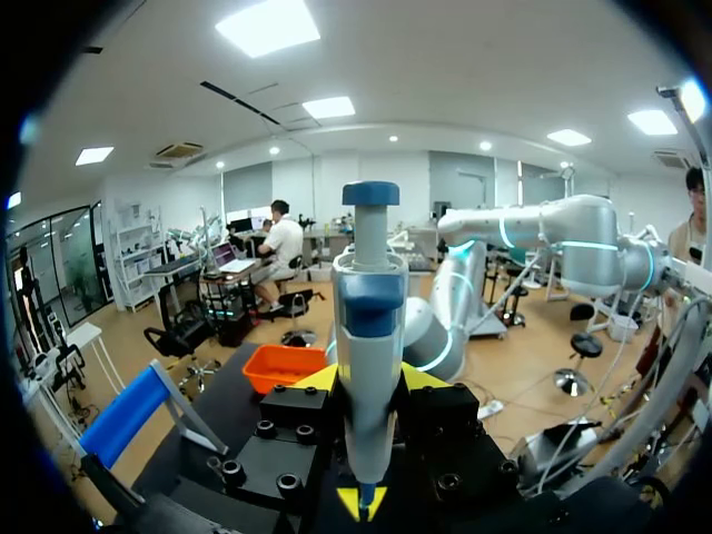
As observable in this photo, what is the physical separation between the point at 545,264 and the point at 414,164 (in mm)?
3510

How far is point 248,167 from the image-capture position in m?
5.089

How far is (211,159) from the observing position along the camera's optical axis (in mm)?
3425

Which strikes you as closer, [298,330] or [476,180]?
[298,330]

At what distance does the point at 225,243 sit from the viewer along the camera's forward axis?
2.191 metres

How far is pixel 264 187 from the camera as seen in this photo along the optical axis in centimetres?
524.6

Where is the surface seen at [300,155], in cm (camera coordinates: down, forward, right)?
(-283.3, 478.7, -152.4)

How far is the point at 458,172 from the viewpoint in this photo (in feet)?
6.822

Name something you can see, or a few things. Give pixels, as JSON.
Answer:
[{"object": "pipette", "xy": [369, 323]}]

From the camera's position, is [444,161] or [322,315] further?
[444,161]

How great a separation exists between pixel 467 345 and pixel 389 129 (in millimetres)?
3387

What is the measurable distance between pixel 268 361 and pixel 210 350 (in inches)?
71.88

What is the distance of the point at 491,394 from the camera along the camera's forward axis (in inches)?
55.86

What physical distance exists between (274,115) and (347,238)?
2.298 metres

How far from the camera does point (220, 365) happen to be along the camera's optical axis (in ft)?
5.731

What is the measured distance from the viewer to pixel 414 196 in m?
5.058

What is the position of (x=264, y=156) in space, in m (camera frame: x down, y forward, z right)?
(-2.695, 4.385, -2.276)

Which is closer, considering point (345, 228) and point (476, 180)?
point (345, 228)
